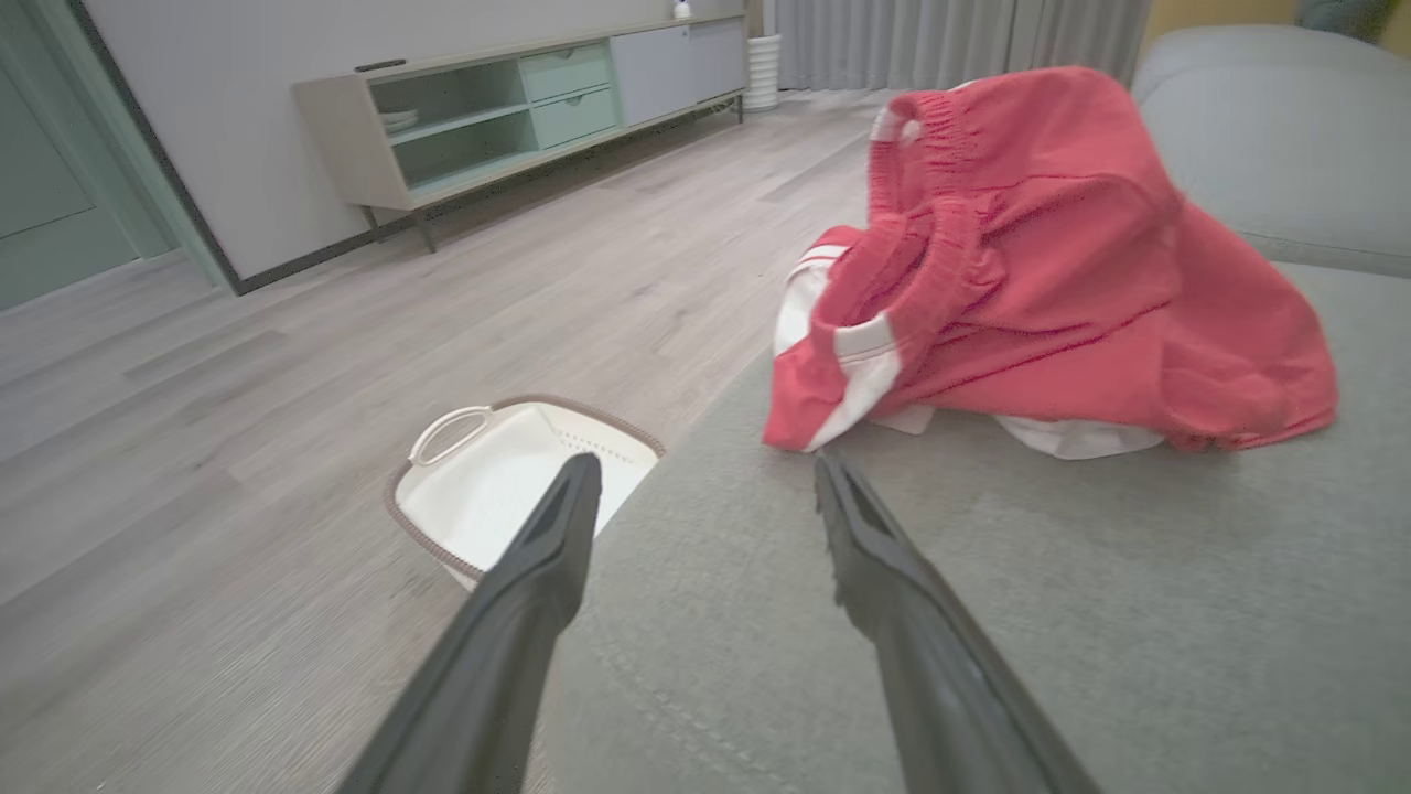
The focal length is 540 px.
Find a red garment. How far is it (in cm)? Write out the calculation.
Position in the image: (1045, 296)
Opposite edges: (1050, 420), (1051, 69)
Span in pixels = √((1051 - 1050)² + (420 - 69)²) = 351 px
Real span ≈ 13.4 cm
Distance from the camera = focal length · real span / span in pixels = 540 · 13.4 / 351 = 20.6 cm
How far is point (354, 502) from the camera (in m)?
0.842
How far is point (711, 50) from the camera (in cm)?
258.7
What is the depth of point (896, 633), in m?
0.072
